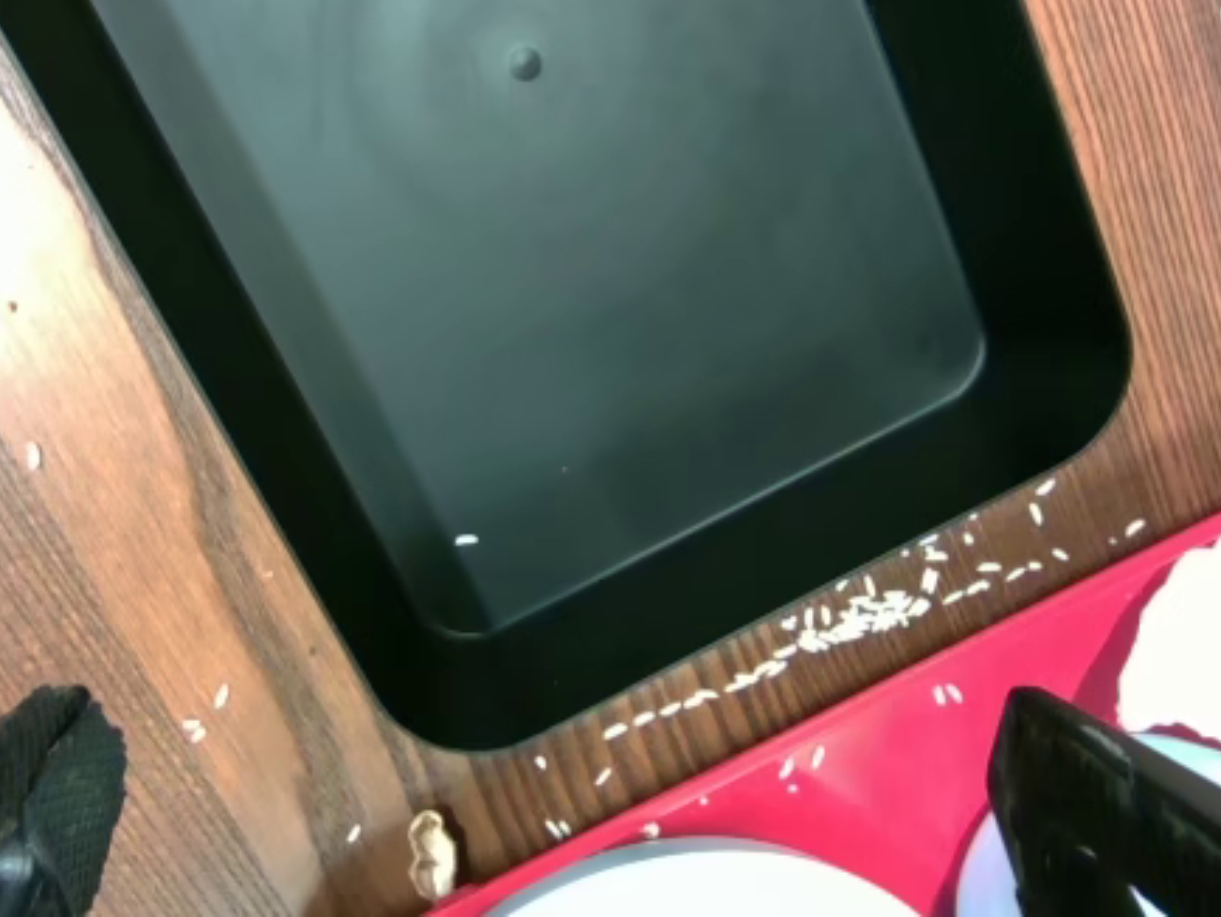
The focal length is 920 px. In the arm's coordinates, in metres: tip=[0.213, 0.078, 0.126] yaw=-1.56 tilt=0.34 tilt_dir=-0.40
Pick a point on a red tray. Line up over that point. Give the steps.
Red tray: at (881, 814)
Going straight down, the gripper lands at: (474, 470)
Error right in the image ≈ 0.118 m
Error up in the image ≈ -0.103 m
Image right, in the arm's axes = (cos(yaw), sin(yaw)) = (cos(-1.56), sin(-1.56)) = (0.011, -1.000)
Image up, in the arm's axes = (-sin(yaw), cos(yaw)) = (1.000, 0.011)
Move = error right × image right + error up × image up = 0.118 × (0.011, -1.000) + (-0.103) × (1.000, 0.011) = (-0.102, -0.119) m
New position = tip + move = (0.213, 0.078) + (-0.102, -0.119) = (0.111, -0.041) m
Length of the move = √((-0.102)² + (-0.119)²) = 0.157 m
Already lined up (within 0.02 m)? 0.157 ≥ 0.02, so no
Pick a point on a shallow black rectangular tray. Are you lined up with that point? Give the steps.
Shallow black rectangular tray: at (589, 189)
Going straight down, the gripper lands at: (474, 470)
Error right in the image ≈ 0.029 m
Error up in the image ≈ 0.070 m
Image right, in the arm's axes = (cos(yaw), sin(yaw)) = (cos(-1.56), sin(-1.56)) = (0.011, -1.000)
Image up, in the arm's axes = (-sin(yaw), cos(yaw)) = (1.000, 0.011)
Move = error right × image right + error up × image up = 0.029 × (0.011, -1.000) + 0.070 × (1.000, 0.011) = (0.070, -0.028) m
New position = tip + move = (0.213, 0.078) + (0.070, -0.028) = (0.283, 0.050) m
Length of the move = √(0.070² + (-0.028)²) = 0.075 m
Lined up (within 0.02 m)? 0.075 ≥ 0.02, so no
